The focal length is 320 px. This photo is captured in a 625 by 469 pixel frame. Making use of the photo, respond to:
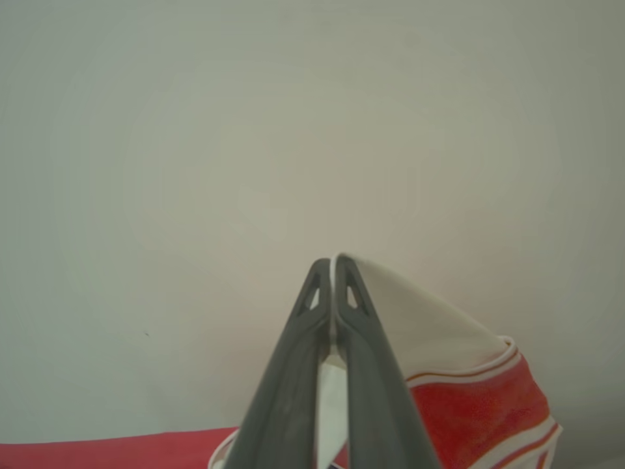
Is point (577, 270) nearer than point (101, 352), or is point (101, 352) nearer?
point (577, 270)

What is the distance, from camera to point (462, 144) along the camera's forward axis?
33.3 cm

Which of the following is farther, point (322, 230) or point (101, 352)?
point (101, 352)

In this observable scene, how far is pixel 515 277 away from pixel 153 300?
45.4cm

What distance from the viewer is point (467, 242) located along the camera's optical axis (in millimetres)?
317

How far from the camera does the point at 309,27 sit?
0.342 meters

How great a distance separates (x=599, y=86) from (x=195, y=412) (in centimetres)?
65.7

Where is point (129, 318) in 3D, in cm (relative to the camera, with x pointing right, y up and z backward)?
(-26.2, -12.2, -47.9)

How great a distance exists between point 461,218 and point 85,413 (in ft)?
2.296

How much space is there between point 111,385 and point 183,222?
0.322m

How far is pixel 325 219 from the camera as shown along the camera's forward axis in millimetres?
378

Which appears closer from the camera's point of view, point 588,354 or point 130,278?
point 588,354

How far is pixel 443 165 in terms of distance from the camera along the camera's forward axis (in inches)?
13.40

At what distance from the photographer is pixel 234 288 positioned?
412mm

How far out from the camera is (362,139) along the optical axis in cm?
36.4

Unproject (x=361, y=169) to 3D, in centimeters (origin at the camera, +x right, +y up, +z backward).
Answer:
(5.7, 7.5, -37.1)

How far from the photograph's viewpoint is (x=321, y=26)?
0.339 m
